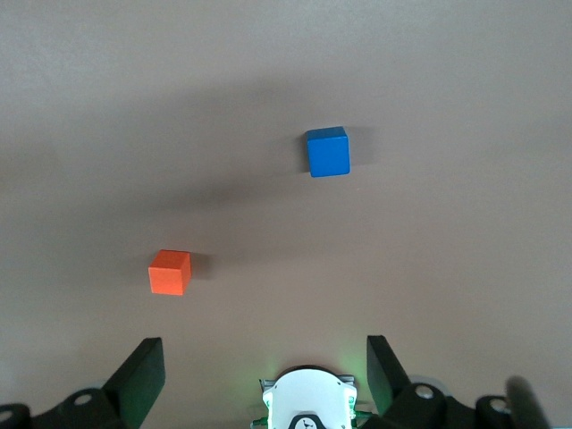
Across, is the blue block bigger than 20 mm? yes
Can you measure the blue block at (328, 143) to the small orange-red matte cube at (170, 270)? I'd say 296 mm.
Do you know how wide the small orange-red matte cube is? 63 mm
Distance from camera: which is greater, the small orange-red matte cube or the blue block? The small orange-red matte cube sits farther back.
